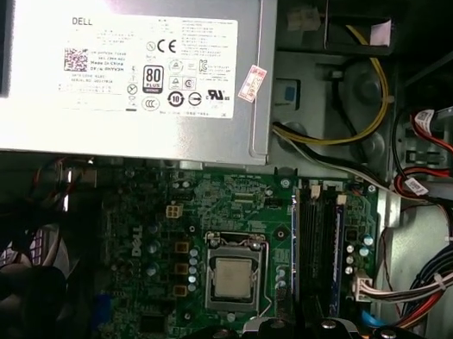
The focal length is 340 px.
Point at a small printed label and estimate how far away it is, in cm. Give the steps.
Position in the image: (255, 76)
Edge pixels: (245, 99), (259, 68)
Size in pixels = √((259 − 245)² + (99 − 68)²) = 34 px
Real size ≈ 1.4 cm
Distance = focal length × real size / size in pixels = 340 × 1.4 / 34 = 14.0 cm
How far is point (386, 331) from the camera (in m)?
0.10
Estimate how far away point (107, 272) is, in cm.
28.6
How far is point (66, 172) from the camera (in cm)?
24.5
